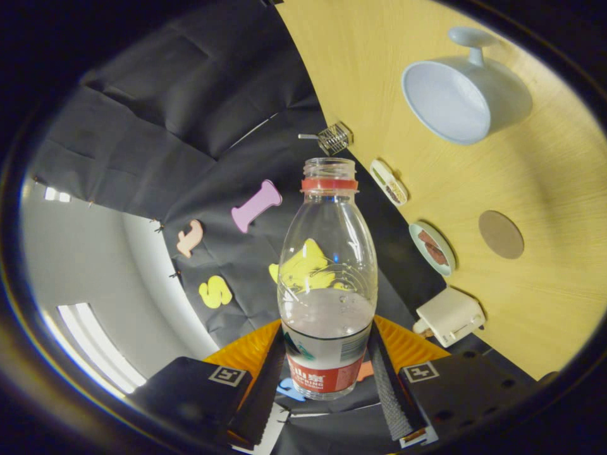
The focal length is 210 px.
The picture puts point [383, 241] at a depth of seventy-four centimetres.
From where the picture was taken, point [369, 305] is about ten centimetres away.
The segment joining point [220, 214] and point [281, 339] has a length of one hundred nine centimetres.
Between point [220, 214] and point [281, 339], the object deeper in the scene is point [220, 214].
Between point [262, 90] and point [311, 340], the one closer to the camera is point [311, 340].
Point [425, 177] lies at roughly forty centimetres from the camera.
